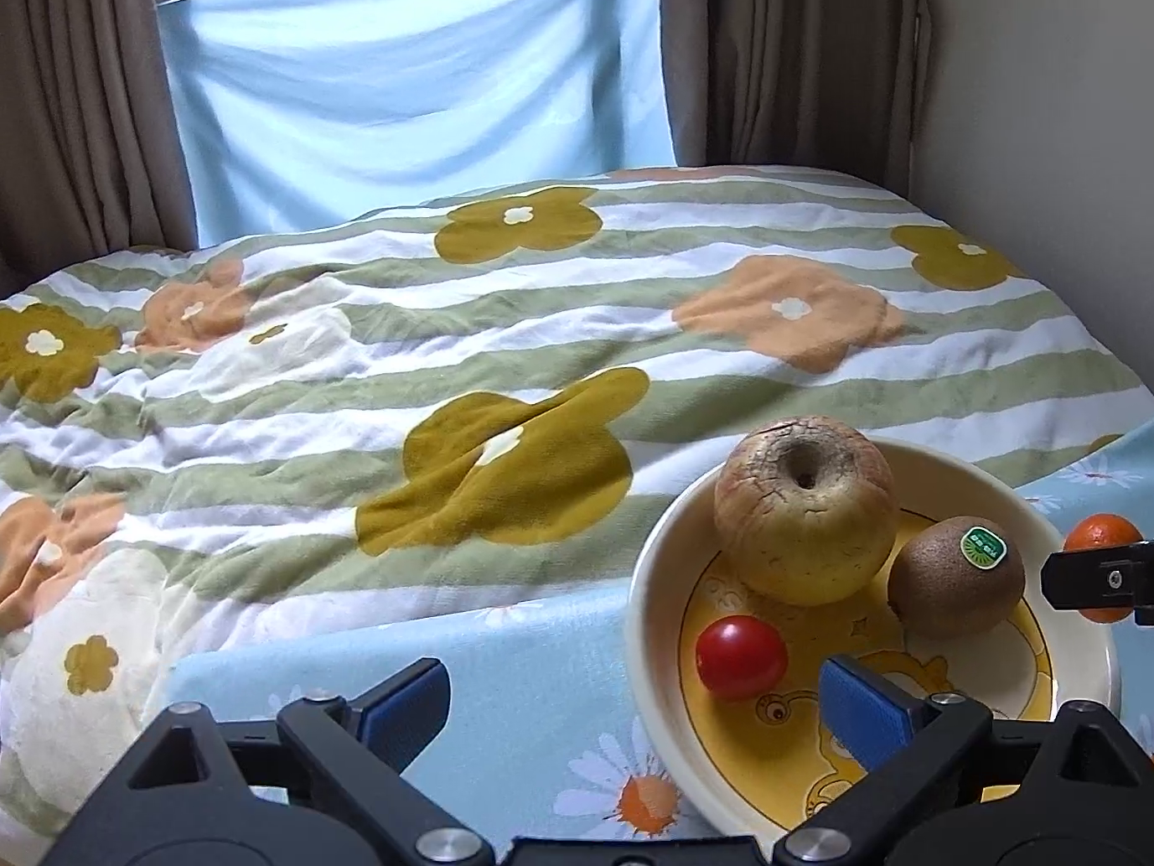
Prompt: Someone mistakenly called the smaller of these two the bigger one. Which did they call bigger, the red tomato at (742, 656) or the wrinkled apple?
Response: the red tomato

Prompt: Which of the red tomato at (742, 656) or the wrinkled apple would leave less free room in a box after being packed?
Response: the wrinkled apple

